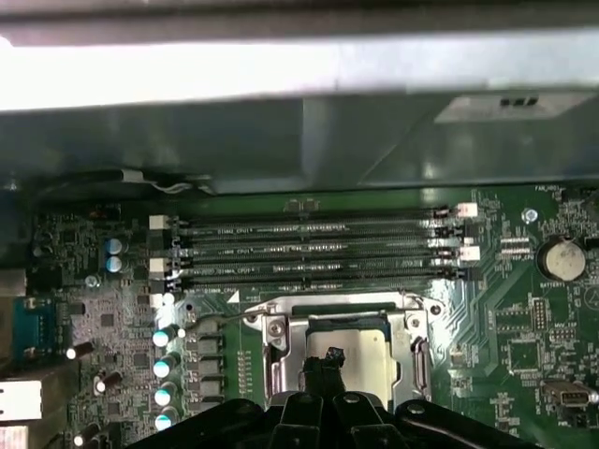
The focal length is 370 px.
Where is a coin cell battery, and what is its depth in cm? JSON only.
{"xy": [561, 257], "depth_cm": 18.8}
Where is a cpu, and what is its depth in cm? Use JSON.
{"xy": [370, 355], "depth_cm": 18.4}
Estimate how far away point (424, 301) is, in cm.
19.1
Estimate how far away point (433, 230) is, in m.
0.19
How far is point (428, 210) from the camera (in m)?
0.19
